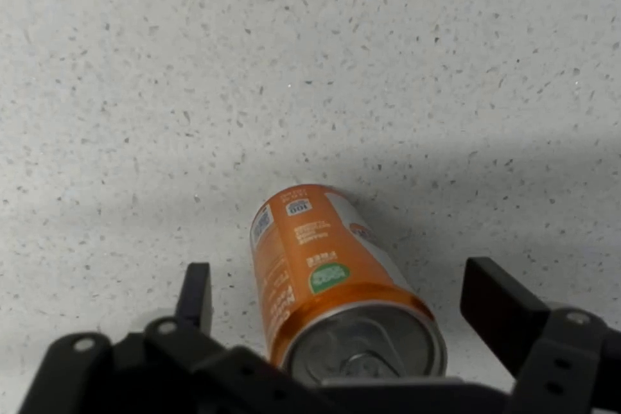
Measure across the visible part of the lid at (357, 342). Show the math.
Real size: about 4.9 cm
Opposite edges: (288, 347), (441, 336)
Apparent size = sqrt((441 - 288)^2 + (347 - 336)^2) = 153 px
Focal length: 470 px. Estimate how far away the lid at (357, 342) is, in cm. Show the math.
Depth = focal length * real size / apparent size = 470 * 4.9 / 153 = 15.1 cm
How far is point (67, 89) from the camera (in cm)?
20.5
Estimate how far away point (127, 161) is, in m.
0.22
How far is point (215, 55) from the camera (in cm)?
20.3
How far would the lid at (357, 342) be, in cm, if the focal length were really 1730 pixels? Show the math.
Depth = focal length * real size / apparent size = 1730 * 4.9 / 153 = 55.4 cm
